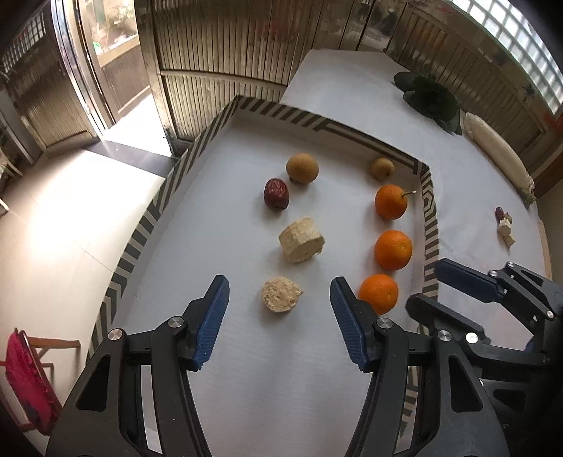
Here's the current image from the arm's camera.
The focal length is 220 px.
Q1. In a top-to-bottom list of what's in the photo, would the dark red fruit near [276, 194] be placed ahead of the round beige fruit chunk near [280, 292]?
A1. Yes.

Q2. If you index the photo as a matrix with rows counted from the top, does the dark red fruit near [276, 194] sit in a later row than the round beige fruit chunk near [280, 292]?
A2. No.

